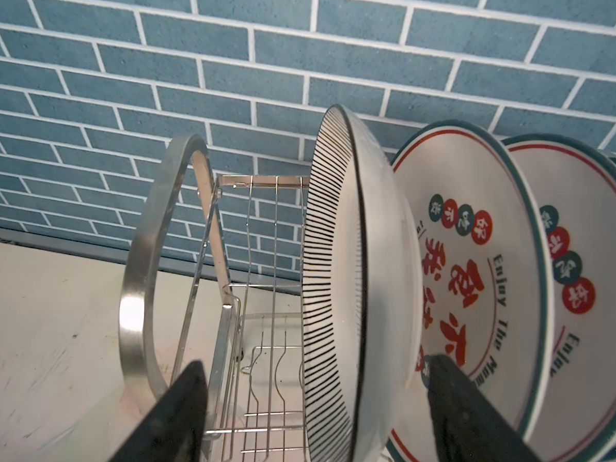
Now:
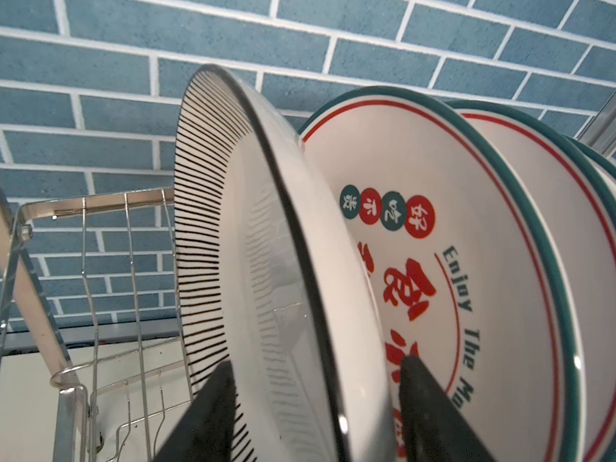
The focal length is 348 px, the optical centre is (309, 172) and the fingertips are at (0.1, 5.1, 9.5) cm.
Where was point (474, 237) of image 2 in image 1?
[515, 250]
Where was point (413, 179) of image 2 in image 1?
[476, 198]
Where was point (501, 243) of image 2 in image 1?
[524, 258]
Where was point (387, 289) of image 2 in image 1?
[451, 280]
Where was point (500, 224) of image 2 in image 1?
[524, 243]
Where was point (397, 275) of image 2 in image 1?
[460, 271]
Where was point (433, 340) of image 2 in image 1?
[477, 325]
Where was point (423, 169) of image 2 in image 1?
[483, 191]
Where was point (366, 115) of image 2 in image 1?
[449, 142]
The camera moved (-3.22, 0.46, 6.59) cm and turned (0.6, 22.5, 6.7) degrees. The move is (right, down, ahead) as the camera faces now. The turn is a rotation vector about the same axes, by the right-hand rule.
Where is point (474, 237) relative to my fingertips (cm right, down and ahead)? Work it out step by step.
Same point in image 1: (515, 250)
Lens distortion: small
With the camera's turn undone = (515, 250) rotated by (-0.6, -22.5, -6.7) degrees = (366, 229)
Parallax in x = 366 - 474 = -108 px
Pixels from centre = 366 - 309 = 57 px
Depth = (focal length · move right - pixels from centre · move ahead) / parallax = (348 · (-3.22) - 57 · 6.59) / (-108) = (-1120.56 - 375.63) / (-108) = -1496.19 / (-108) = 13.9 cm
Right of the camera ≈ 6.6 cm
Down from the camera ≈ 2.4 cm
From the fingertips = (right, down, depth) - fingertips = (6.6, 2.4, 13.9) - (0.1, 5.1, 9.5) = (6.5, -2.7, 4.4) cm
Would the fingertips close on that exact spot? no
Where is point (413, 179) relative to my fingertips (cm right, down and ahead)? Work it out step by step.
Same point in image 1: (476, 198)
Lens distortion: small
With the camera's turn undone = (476, 198) rotated by (-0.6, -22.5, -6.7) degrees = (330, 189)
Parallax in x = 330 - 413 = -83 px
Pixels from centre = 330 - 309 = 21 px
Depth = (focal length · move right - pixels from centre · move ahead) / parallax = (348 · (-3.22) - 21 · 6.59) / (-83) = (-1120.56 - 138.39) / (-83) = -1258.95 / (-83) = 15.2 cm
Right of the camera = (x - centre x) · depth / focal length = (413 - 309) · 15.2 / 348 = 4.5 cm
Down from the camera = (y - centre y) · depth / focal length = (179 - 172) · 15.2 / 348 = 0.3 cm
From the fingertips = (right, down, depth) - fingertips = (4.5, 0.3, 15.2) - (0.1, 5.1, 9.5) = (4.4, -4.8, 5.7) cm
Would the fingertips close on that exact spot? no
